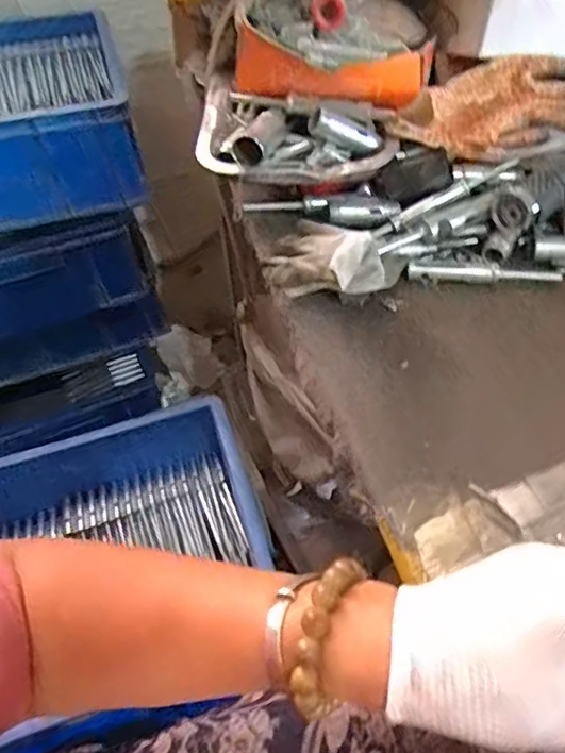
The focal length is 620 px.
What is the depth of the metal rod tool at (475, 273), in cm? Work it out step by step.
Opposite edges: (406, 270), (563, 277)
Actual size across the view ≈ 13.9 cm
Apparent size = √((563 - 406)² + (277 - 270)²) = 157 px
Distance = focal length × actual size / apparent size = 620 × 13.9 / 157 = 54.9 cm
